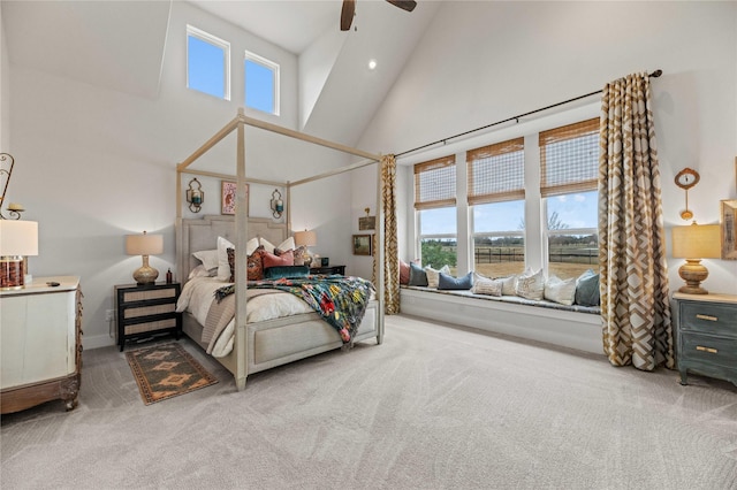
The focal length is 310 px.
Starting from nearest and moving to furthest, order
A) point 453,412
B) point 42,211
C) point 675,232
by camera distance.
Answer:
point 453,412 < point 675,232 < point 42,211

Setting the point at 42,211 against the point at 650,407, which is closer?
the point at 650,407

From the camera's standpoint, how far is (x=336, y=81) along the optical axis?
4.97 m

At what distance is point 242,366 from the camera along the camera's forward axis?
247cm

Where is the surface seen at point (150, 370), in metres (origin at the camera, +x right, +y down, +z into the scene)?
(-1.97, 1.14, 2.83)

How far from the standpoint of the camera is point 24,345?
1.98 m

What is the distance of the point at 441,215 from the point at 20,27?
529 centimetres

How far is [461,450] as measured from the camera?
1719 mm

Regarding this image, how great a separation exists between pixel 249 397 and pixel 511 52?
15.5 feet

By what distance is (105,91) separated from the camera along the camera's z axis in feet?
11.9

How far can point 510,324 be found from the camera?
151 inches

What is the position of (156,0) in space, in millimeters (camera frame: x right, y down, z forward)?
(-2138, -2463, 3164)

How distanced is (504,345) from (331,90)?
4447 millimetres

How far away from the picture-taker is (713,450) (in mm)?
1705

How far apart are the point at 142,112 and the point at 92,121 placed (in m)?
0.52

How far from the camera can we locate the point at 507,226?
4469mm

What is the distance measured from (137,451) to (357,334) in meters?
2.00

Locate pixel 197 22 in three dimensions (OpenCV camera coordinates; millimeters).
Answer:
(-2348, -3059, 4316)

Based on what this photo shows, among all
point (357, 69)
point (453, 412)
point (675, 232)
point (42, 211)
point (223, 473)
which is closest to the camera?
point (223, 473)

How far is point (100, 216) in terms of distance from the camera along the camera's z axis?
3.60m

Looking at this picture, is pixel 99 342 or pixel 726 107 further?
pixel 99 342

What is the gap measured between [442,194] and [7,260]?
15.8 feet
